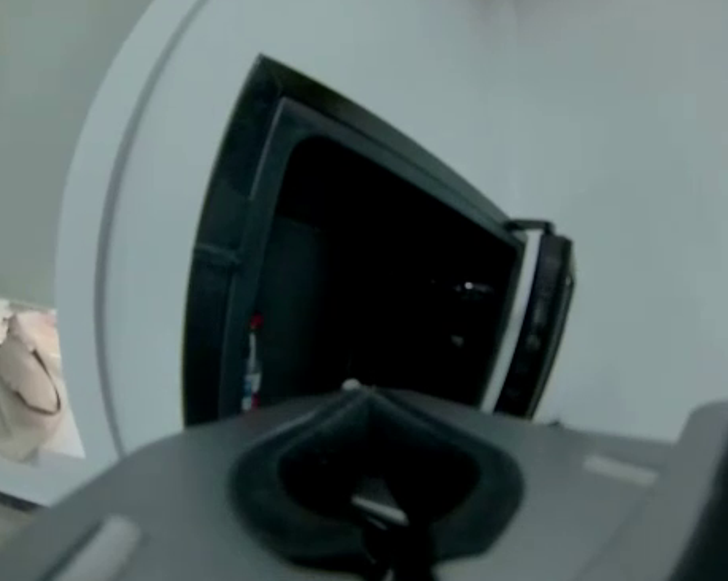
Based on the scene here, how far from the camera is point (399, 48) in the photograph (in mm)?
491

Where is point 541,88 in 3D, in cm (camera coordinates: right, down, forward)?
(62.8, -70.4, 55.0)

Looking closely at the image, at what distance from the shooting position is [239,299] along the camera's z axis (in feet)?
0.375

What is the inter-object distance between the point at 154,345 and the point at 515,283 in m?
0.627

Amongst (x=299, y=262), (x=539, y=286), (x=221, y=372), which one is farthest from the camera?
(x=299, y=262)

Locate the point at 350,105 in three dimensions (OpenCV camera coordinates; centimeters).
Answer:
(-0.9, -11.3, 12.2)

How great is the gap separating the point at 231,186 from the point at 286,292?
1.151 ft

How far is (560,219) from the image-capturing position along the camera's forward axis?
1.793 ft

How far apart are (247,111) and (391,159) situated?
95 millimetres

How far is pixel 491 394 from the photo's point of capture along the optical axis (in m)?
0.320

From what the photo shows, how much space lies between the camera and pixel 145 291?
0.356m

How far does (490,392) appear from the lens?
32.0 centimetres

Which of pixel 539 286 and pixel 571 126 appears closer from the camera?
pixel 539 286

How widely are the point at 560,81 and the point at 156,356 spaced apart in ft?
4.504

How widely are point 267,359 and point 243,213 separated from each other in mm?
393

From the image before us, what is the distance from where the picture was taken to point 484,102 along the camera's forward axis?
0.700 metres

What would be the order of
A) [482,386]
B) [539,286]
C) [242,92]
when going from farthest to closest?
[482,386]
[539,286]
[242,92]

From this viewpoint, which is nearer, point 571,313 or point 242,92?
point 242,92

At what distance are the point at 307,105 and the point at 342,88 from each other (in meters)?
0.511

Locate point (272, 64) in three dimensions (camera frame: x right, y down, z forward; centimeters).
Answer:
(-5.0, -11.9, 9.1)

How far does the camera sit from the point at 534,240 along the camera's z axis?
604mm

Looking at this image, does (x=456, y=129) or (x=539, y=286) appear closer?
(x=539, y=286)

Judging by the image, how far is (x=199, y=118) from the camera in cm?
33.7
